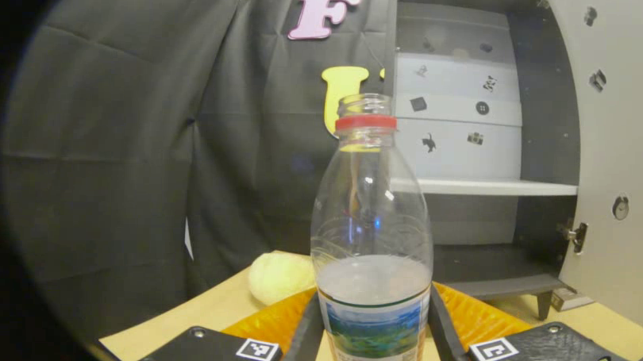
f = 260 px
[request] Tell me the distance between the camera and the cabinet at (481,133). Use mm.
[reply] 590
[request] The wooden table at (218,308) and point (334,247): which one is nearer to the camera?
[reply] point (334,247)
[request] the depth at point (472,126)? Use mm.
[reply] 596
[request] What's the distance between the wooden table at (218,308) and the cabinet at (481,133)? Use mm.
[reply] 895
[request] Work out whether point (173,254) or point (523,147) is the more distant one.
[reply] point (173,254)
